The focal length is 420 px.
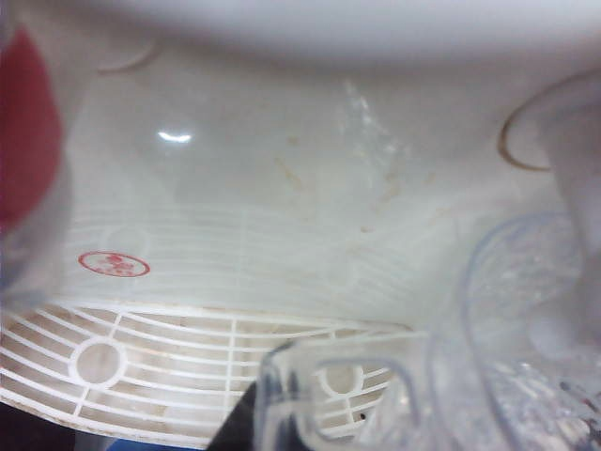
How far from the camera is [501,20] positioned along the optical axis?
0.072m

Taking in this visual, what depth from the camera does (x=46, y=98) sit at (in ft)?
0.293

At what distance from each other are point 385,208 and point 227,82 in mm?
59

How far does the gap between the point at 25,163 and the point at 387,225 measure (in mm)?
100

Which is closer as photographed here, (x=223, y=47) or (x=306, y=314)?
(x=223, y=47)

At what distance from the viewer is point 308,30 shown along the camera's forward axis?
7.5cm

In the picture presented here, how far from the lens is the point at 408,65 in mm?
80

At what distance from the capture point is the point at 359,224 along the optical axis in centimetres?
13.2

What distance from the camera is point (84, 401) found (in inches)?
7.48

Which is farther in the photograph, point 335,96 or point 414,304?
point 414,304

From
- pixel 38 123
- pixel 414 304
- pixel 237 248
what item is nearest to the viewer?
pixel 38 123

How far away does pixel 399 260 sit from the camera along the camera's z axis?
15.6 centimetres

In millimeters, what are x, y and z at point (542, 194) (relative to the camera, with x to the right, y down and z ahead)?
(63, -9, 116)

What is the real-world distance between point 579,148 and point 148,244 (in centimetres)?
13.1

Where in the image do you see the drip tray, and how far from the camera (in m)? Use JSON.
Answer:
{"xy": [103, 362], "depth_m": 0.199}

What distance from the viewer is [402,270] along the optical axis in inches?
6.47

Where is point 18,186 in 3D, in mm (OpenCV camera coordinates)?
(-80, -11, 118)

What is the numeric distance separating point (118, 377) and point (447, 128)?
182 millimetres
